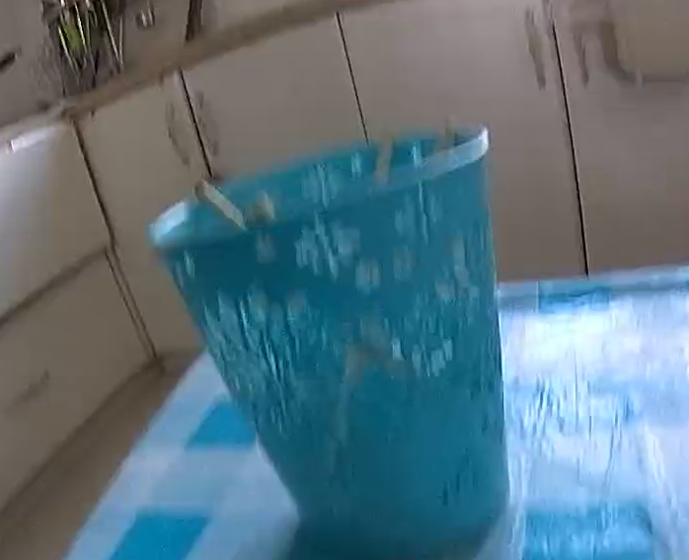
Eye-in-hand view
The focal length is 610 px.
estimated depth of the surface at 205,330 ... 20.9 cm.
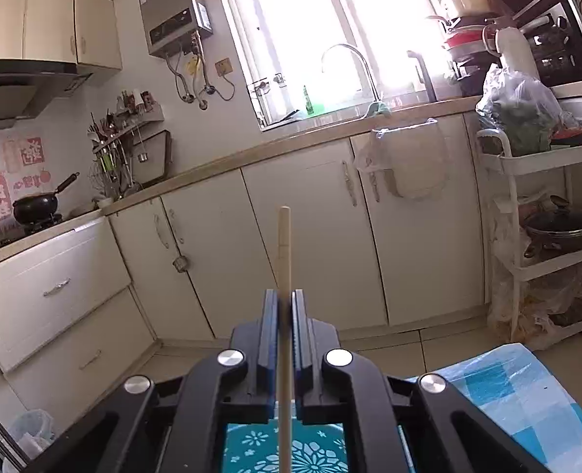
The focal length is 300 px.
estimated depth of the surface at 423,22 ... 111.1 cm.
